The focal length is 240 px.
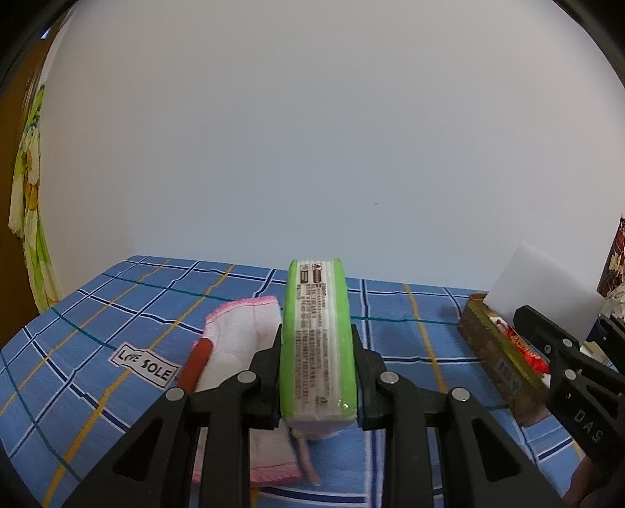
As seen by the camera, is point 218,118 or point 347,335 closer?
point 347,335

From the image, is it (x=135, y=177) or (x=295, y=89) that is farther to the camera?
(x=135, y=177)

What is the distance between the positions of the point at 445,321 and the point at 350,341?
0.293 metres

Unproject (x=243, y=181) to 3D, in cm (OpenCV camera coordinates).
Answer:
(-12.4, -15.3, 38.6)

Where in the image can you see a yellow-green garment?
[27, 235]

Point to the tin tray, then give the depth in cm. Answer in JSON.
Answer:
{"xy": [496, 351], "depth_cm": 20.1}

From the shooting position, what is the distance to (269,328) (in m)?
0.232

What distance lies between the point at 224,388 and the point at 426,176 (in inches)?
15.81

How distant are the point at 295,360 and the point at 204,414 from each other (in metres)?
0.037

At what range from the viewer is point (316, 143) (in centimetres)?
35.1

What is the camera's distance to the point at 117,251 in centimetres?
47.7

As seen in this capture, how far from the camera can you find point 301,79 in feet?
1.006

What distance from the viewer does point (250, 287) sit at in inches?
14.60

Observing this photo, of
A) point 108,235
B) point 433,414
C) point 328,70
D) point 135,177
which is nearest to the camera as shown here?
point 433,414

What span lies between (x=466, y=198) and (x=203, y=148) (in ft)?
1.582

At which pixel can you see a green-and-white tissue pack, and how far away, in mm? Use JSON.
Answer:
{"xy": [316, 340], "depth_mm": 79}

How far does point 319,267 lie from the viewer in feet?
0.324

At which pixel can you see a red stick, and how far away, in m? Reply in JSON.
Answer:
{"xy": [195, 363], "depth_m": 0.169}

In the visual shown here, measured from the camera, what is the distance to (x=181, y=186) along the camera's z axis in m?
0.400

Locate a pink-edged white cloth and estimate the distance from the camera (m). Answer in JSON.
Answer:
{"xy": [238, 331], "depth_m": 0.229}

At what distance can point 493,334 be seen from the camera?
212mm

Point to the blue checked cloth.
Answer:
(97, 313)

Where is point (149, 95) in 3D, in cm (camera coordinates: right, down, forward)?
(-35.9, -37.6, 32.4)
